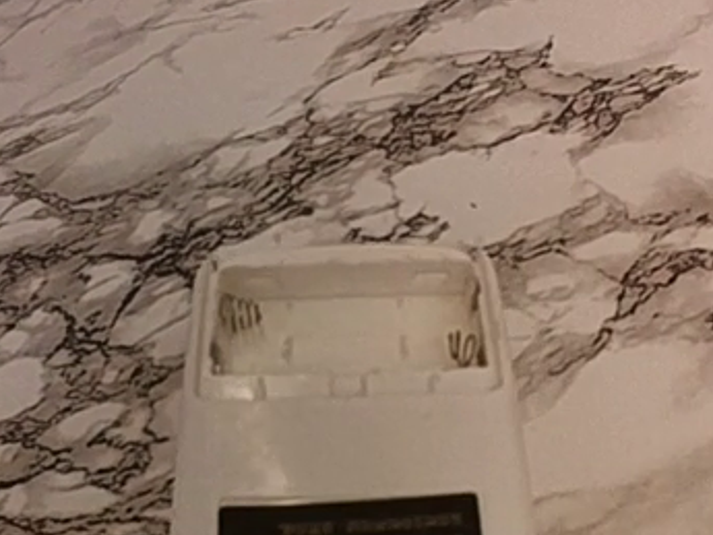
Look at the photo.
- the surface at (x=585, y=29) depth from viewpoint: 260 millimetres
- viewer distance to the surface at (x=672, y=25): 257 millimetres
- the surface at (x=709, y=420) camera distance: 149 millimetres
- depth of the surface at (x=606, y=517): 139 millimetres
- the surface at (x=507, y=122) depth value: 228 millimetres
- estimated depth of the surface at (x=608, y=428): 153 millimetres
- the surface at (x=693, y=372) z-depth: 158 millimetres
